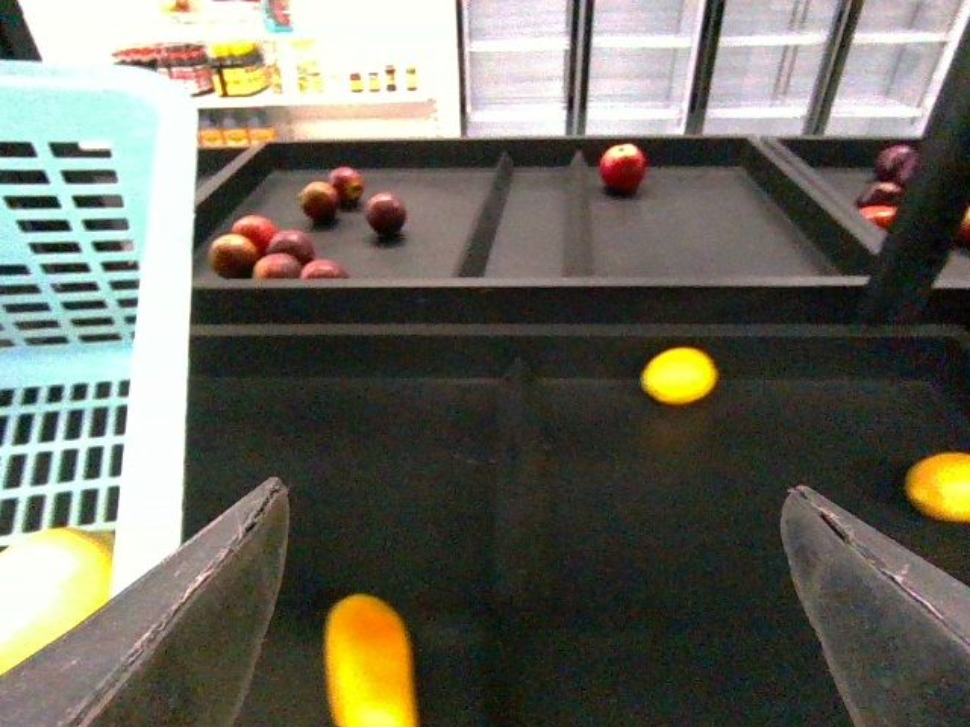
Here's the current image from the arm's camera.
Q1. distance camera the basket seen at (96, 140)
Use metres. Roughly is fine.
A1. 0.28 m

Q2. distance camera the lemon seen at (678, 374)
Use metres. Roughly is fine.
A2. 0.69 m

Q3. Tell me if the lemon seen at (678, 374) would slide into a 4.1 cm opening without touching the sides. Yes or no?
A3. no

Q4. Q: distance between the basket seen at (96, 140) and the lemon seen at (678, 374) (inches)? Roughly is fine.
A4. 23 in

